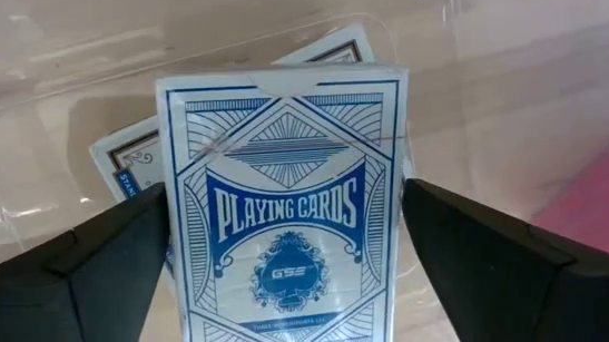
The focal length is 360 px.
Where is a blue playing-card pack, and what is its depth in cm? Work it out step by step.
Location: (282, 137)
Endpoints: (169, 203), (396, 203)
Size in pixels = 396 − 169 = 227 px
Actual size ≈ 6.1 cm
Depth = focal length × actual size / size in pixels = 360 × 6.1 / 227 = 9.7 cm
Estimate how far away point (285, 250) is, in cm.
9.9
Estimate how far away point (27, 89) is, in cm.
11.8
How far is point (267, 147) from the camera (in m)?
0.09
